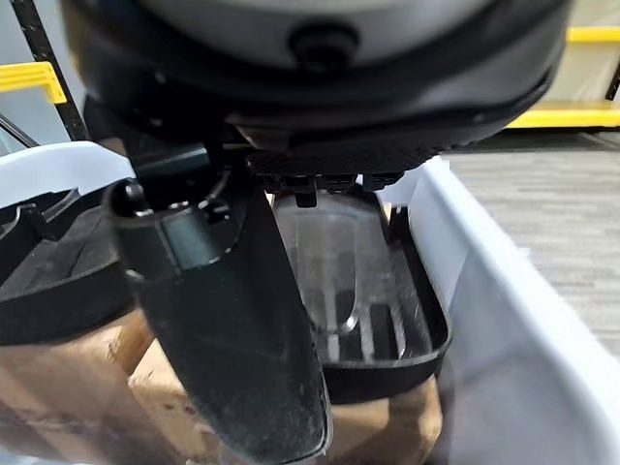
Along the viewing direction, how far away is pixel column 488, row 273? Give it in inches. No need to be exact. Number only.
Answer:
6
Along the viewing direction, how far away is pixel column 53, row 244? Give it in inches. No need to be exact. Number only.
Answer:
12
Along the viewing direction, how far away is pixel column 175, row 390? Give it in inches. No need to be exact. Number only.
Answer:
7
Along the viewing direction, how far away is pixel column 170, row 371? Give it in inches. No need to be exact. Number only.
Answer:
8
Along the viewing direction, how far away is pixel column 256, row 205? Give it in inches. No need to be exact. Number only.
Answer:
3
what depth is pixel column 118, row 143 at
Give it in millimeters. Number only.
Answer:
66
